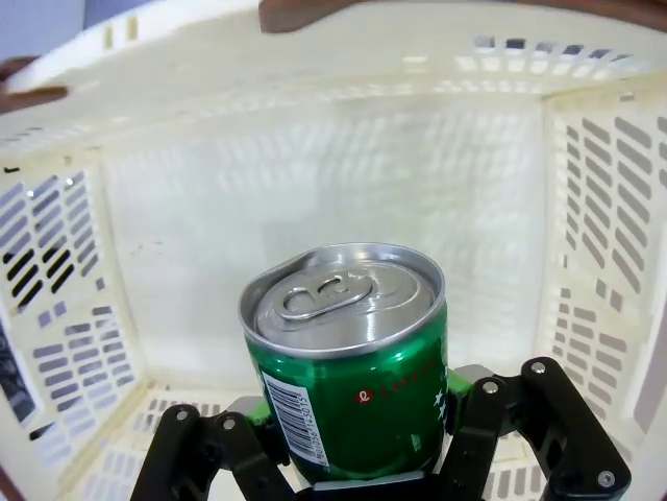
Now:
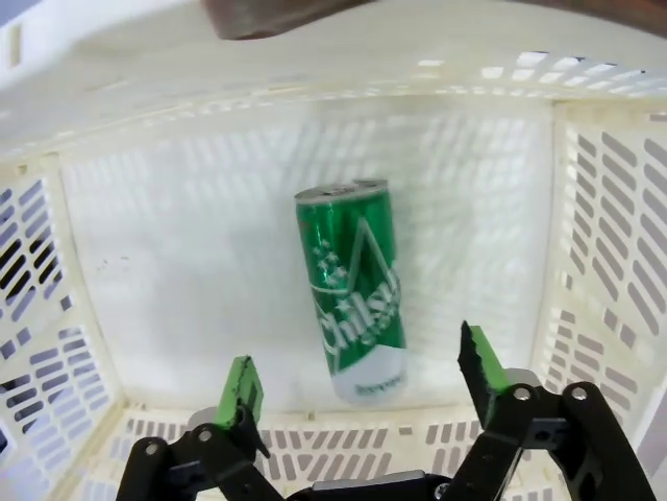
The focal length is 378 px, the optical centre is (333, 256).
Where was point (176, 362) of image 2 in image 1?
[202, 343]
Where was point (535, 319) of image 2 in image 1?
[536, 302]
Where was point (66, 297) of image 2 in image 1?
[100, 279]
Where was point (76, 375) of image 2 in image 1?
[105, 351]
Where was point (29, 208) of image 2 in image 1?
[72, 194]
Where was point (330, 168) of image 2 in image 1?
[346, 162]
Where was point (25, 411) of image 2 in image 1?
[55, 378]
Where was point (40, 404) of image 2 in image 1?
[70, 373]
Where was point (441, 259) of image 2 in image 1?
[445, 242]
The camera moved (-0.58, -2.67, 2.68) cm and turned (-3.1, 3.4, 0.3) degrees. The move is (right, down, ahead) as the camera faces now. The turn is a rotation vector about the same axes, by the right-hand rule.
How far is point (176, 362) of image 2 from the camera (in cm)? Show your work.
Same point in image 1: (202, 343)
Lens distortion: too large to triangulate
Depth by eye: about 28.4 cm
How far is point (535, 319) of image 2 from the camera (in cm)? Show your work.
Same point in image 1: (536, 302)
Lens distortion: too large to triangulate
Depth by eye: about 25.2 cm
